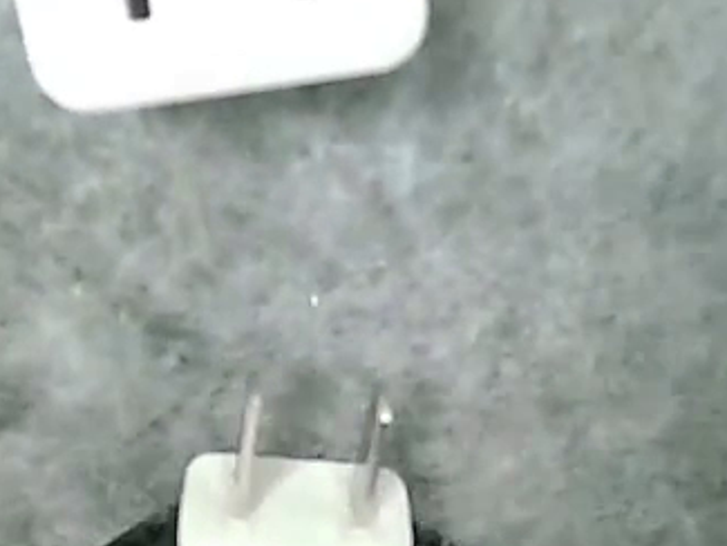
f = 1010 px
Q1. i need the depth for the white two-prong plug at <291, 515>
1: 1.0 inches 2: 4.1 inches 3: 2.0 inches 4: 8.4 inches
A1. 2

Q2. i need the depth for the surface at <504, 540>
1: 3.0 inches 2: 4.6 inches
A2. 2

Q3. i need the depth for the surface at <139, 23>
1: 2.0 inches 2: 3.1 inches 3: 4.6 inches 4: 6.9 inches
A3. 2

